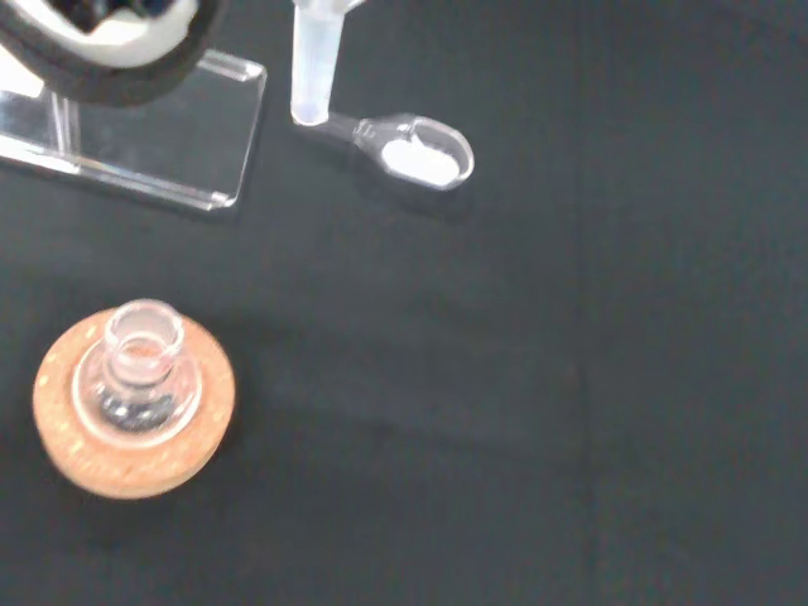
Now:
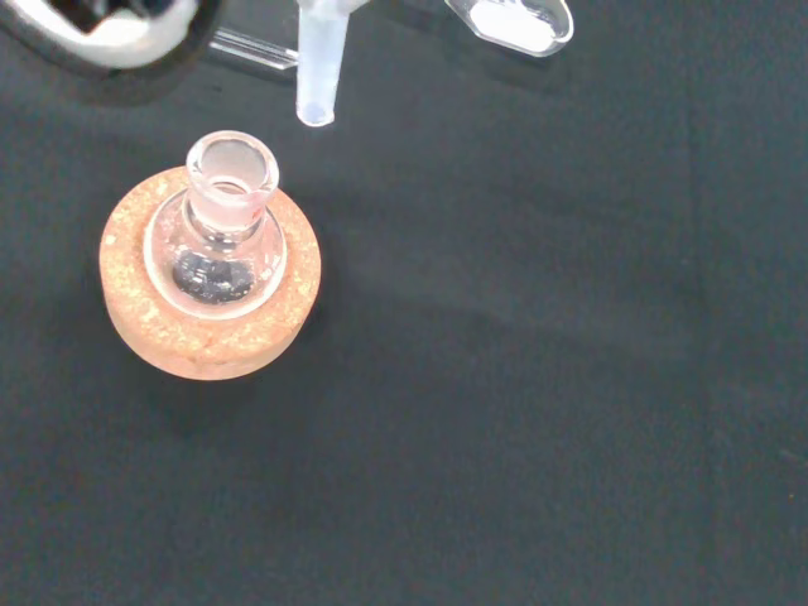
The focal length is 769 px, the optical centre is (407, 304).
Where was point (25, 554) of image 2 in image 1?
out of view
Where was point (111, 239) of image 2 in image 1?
[44, 379]
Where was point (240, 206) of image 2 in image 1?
[150, 367]
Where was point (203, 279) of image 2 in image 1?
[125, 412]
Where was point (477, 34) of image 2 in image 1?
[387, 172]
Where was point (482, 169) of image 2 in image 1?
[390, 291]
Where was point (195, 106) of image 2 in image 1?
[129, 247]
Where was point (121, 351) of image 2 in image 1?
[54, 475]
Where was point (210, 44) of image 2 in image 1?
[142, 190]
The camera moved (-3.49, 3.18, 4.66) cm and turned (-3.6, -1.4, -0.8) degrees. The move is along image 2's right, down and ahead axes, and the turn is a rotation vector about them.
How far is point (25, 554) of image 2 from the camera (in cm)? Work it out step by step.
Match in image 1: out of view, so can't triangulate
Estimated depth ≈ 25.8 cm
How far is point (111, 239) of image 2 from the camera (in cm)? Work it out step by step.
Match in image 1: (44, 379)
Lens distortion: small
With the camera's turn undone = (44, 379) rotated by (3.6, 1.4, 0.8) degrees = (67, 325)
Parallax in y = 325 − 239 = 86 px
Pixels from centre = 325 − 304 = 21 px
Depth = (focal length × move down − pixels from centre × move ahead) / parallax = (769 × 3.18 − 21 × 4.66) / 86 = (2445.42 − 97.86) / 86 = 2347.56 / 86 = 27.3 cm
